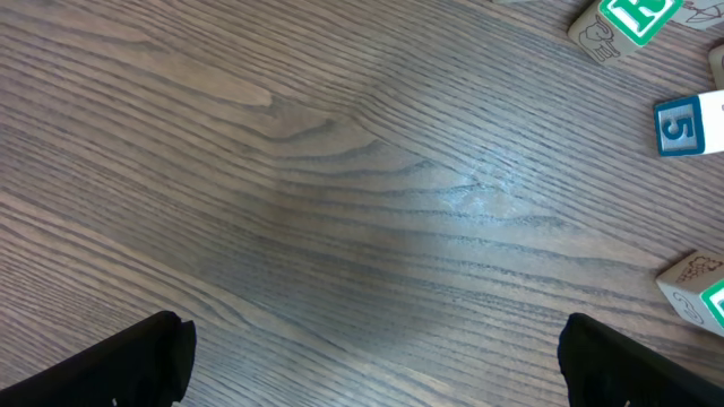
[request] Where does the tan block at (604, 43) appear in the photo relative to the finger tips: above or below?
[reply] above
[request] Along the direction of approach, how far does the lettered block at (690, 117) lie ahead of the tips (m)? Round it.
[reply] 0.11
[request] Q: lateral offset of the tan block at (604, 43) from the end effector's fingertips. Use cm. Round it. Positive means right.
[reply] 13
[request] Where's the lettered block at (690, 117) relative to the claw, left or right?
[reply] right
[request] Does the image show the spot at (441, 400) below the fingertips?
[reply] yes
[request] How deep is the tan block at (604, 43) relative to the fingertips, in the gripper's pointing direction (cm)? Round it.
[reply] 14
